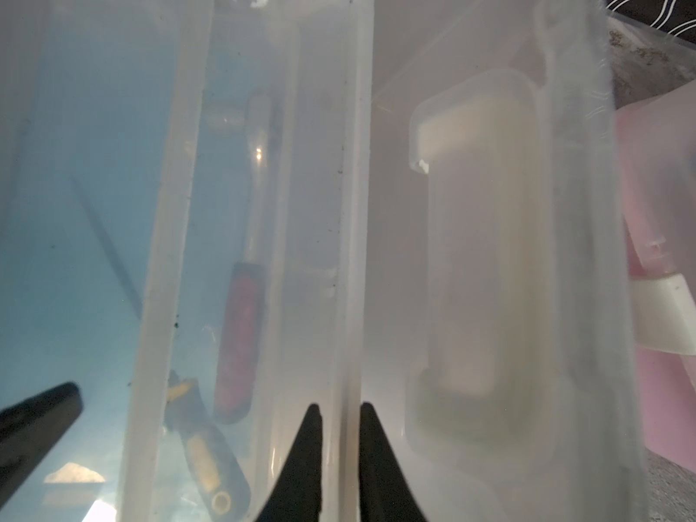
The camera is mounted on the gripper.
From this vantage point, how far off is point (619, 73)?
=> I'd estimate 12.7 inches.
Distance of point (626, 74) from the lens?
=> I'd estimate 12.8 inches.
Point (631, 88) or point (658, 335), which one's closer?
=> Point (658, 335), by the look of it.
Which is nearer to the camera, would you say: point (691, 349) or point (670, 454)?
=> Point (691, 349) is closer to the camera.
